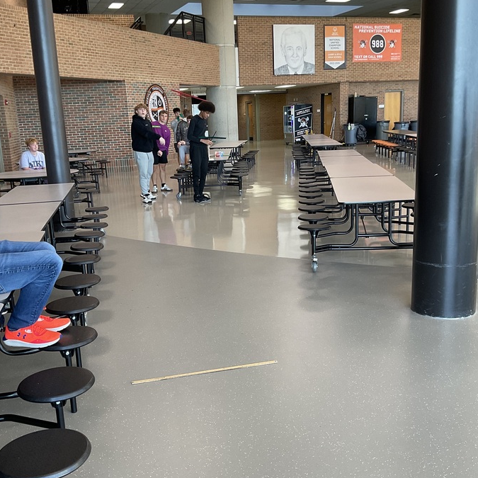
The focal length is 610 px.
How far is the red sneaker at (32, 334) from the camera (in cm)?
313.5
